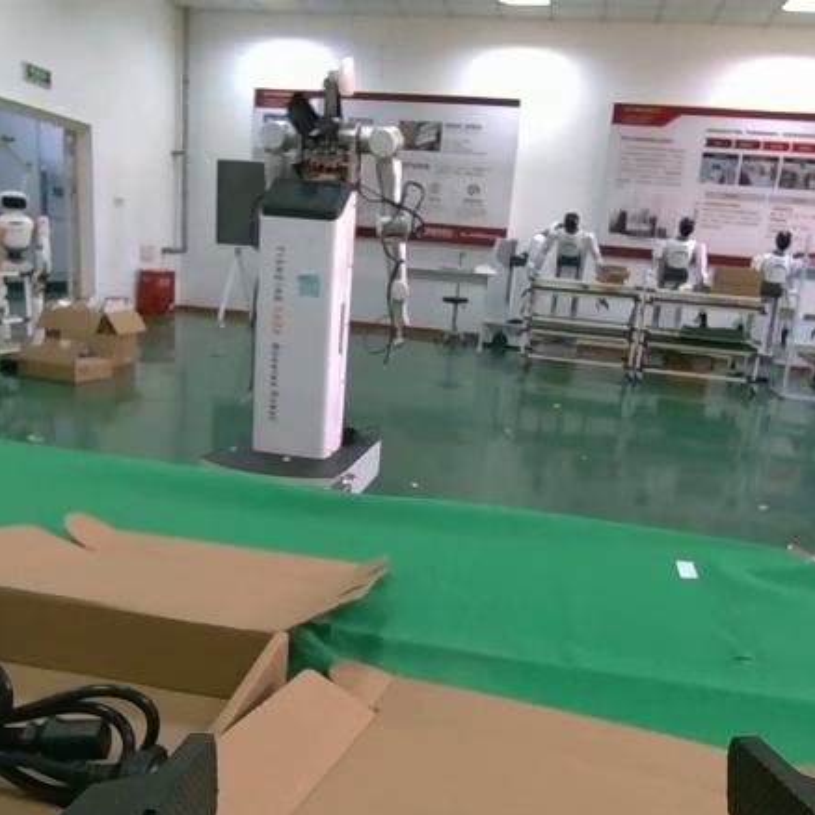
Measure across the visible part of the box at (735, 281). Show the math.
Physical span ≈ 35.2 cm
Edges: (716, 279), (762, 284)
Span in pixels = √((762 - 716)² + (284 - 279)²) = 46 px
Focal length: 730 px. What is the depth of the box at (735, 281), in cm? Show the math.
Distance = focal length × physical span / span in pixels = 730 × 35.2 / 46 = 558.6 cm
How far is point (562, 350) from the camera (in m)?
6.268
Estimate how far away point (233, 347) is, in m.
6.092
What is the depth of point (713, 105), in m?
5.973
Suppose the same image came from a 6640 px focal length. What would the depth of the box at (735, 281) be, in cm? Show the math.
Distance = focal length × physical span / span in pixels = 6640 × 35.2 / 46 = 5081.0 cm
